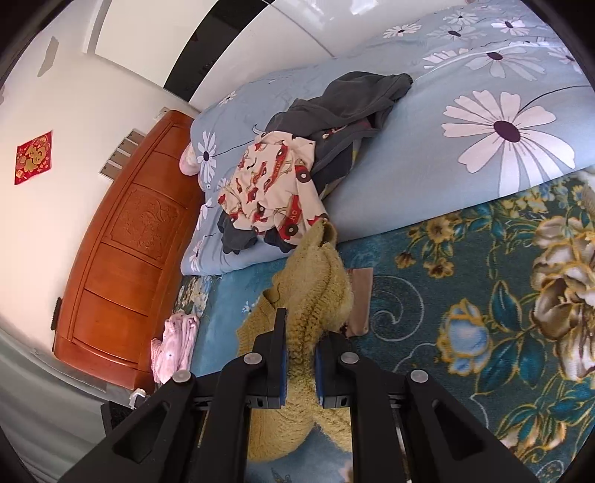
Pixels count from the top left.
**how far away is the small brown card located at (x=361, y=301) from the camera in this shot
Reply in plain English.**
The picture puts the small brown card located at (x=361, y=301) at a depth of 32.6 cm.

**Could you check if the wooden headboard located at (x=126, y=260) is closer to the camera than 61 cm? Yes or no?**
No

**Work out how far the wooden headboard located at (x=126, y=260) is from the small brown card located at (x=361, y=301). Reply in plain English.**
The straight-line distance between the wooden headboard located at (x=126, y=260) and the small brown card located at (x=361, y=301) is 115.6 cm.

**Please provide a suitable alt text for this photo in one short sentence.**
A black gripper grasps a yellow knitted garment above a bed with floral bedding and other clothes.

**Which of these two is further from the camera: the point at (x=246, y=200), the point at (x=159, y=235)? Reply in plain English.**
Between the point at (x=246, y=200) and the point at (x=159, y=235), the one lying at greater depth is the point at (x=159, y=235).

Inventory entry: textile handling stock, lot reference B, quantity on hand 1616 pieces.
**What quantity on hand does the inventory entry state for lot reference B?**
The stated quantity on hand is 1616 pieces.

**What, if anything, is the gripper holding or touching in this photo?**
The gripper is holding a mustard-yellow knitted garment.

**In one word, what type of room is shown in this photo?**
Bedroom.

